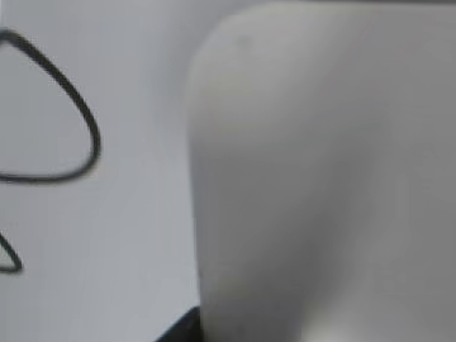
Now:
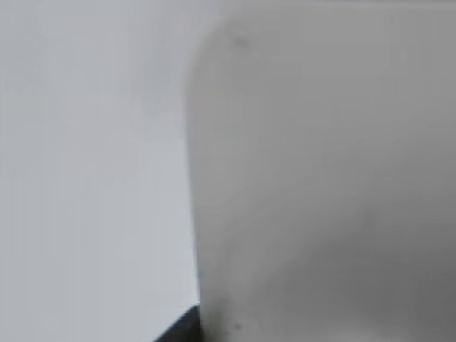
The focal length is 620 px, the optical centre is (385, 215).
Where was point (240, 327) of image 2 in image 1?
moved
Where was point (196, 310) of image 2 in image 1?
on the gripper
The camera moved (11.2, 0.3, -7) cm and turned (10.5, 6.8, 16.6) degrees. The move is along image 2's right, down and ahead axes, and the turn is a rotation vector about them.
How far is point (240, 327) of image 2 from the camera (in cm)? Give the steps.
Match in image 1: it moved, so can't triangulate
Depth ≈ 10.7 cm
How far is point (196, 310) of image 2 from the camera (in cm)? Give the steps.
Match in image 1: it moves with the camera, so can't triangulate
Depth ≈ 11.1 cm
